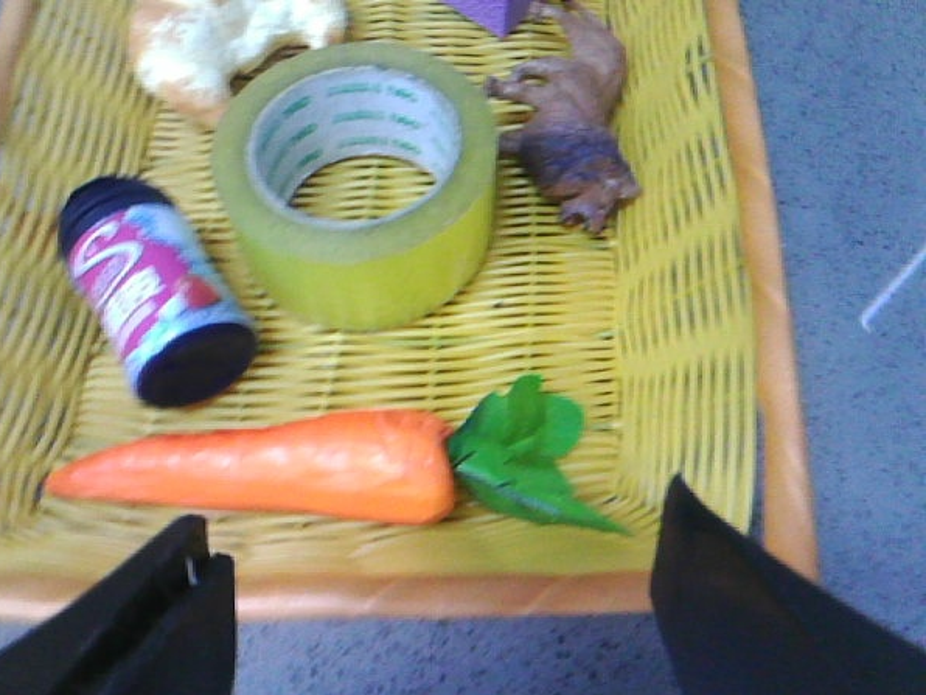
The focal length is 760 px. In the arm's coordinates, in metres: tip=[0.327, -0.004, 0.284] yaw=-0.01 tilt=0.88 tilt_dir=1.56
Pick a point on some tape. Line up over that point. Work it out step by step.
Tape: pixel (330, 104)
Where the gripper would land: (445, 692)
Error right in the image ≈ -0.044 m
Error up in the image ≈ 0.229 m
Image right, in the arm's axes = (cos(yaw), sin(yaw)) = (cos(-0.01), sin(-0.01)) = (1.000, -0.010)
Image up, in the arm's axes = (-sin(yaw), cos(yaw)) = (0.010, 1.000)
Move = error right × image right + error up × image up = -0.044 × (1.000, -0.010) + 0.229 × (0.010, 1.000) = (-0.042, 0.229) m
New position = tip + move = (0.327, -0.004) + (-0.042, 0.229) = (0.285, 0.225) m
Length of the move = √((-0.042)² + 0.229²) = 0.233 m
Lined up already (within 0.02 m)? 0.233 ≥ 0.02, so no
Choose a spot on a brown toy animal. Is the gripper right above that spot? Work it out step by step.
Brown toy animal: pixel (564, 146)
Where the gripper would land: (445, 692)
Error right in the image ≈ 0.055 m
Error up in the image ≈ 0.206 m
Image right, in the arm's axes = (cos(yaw), sin(yaw)) = (cos(-0.01), sin(-0.01)) = (1.000, -0.010)
Image up, in the arm's axes = (-sin(yaw), cos(yaw)) = (0.010, 1.000)
Move = error right × image right + error up × image up = 0.055 × (1.000, -0.010) + 0.206 × (0.010, 1.000) = (0.057, 0.205) m
New position = tip + move = (0.327, -0.004) + (0.057, 0.205) = (0.384, 0.201) m
Length of the move = √(0.057² + 0.205²) = 0.213 m
Lined up (within 0.02 m)? 0.213 ≥ 0.02, so no
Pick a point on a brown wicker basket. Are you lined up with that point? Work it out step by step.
Brown wicker basket: pixel (654, 319)
Where the gripper would land: (445, 692)
Error right in the image ≈ 0.084 m
Error up in the image ≈ 0.128 m
Image right, in the arm's axes = (cos(yaw), sin(yaw)) = (cos(-0.01), sin(-0.01)) = (1.000, -0.010)
Image up, in the arm's axes = (-sin(yaw), cos(yaw)) = (0.010, 1.000)
Move = error right × image right + error up × image up = 0.084 × (1.000, -0.010) + 0.128 × (0.010, 1.000) = (0.085, 0.127) m
New position = tip + move = (0.327, -0.004) + (0.085, 0.127) = (0.412, 0.123) m
Length of the move = √(0.085² + 0.127²) = 0.153 m
Lined up (within 0.02 m)? 0.153 ≥ 0.02, so no
